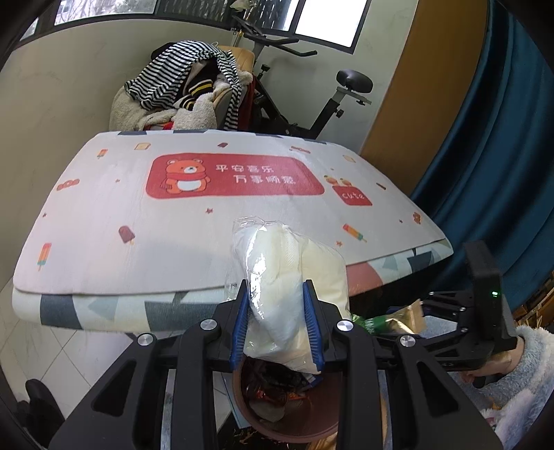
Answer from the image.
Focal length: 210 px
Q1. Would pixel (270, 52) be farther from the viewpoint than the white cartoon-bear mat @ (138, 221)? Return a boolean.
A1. true

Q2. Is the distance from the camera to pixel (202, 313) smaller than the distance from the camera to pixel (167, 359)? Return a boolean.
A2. false

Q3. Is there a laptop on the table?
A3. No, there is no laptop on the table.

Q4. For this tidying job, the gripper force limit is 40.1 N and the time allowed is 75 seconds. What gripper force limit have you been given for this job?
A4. The gripper force limit is 40.1 N.

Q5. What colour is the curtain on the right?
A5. Dark blue

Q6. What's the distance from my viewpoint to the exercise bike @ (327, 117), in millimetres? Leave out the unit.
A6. 1045

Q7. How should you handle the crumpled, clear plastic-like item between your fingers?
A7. Hold it gently but securely so the thin material doesn't tear or slip.

